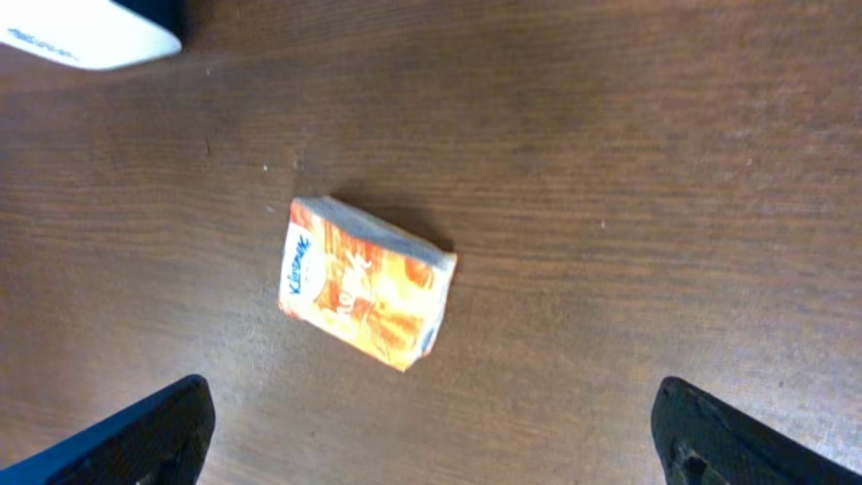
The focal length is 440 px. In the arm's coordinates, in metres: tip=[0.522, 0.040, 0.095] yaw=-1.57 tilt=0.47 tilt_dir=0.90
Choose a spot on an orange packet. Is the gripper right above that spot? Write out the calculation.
Orange packet: at (367, 275)
Where the gripper would land: (514, 292)
Error right in the picture: about -0.055 m
Error up in the picture: about 0.008 m
Picture right, in the arm's axes = (cos(yaw), sin(yaw)) = (cos(-1.57), sin(-1.57)) = (0.001, -1.000)
Picture up, in the arm's axes = (-sin(yaw), cos(yaw)) = (1.000, 0.001)
Move = error right * picture right + error up * picture up = -0.055 * (0.001, -1.000) + 0.008 * (1.000, 0.001) = (0.008, 0.055) m
Target = tip + move = (0.522, 0.040) + (0.008, 0.055) = (0.530, 0.095) m
Distance to move = sqrt(0.008^2 + 0.055^2) = 0.056 m
Lined up (within 0.02 m)? 0.056 >= 0.02, so no
